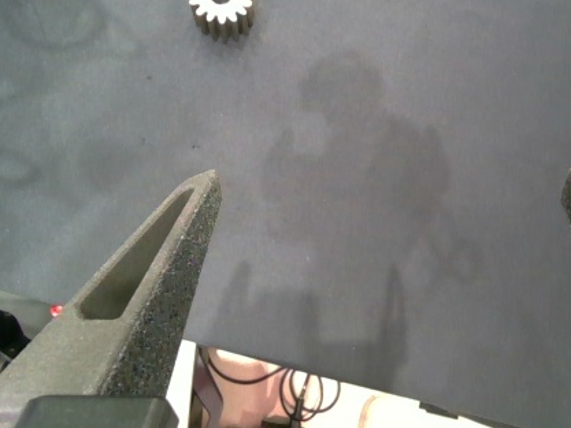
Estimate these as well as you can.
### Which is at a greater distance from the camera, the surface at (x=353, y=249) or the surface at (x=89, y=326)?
surface at (x=353, y=249)

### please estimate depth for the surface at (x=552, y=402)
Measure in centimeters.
30.2

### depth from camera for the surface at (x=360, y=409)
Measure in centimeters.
106.3

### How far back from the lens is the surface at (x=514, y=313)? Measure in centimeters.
30.9

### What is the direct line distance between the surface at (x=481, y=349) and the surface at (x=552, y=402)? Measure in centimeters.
6.8

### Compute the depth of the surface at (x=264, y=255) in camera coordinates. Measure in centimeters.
31.1

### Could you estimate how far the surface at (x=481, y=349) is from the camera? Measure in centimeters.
30.6

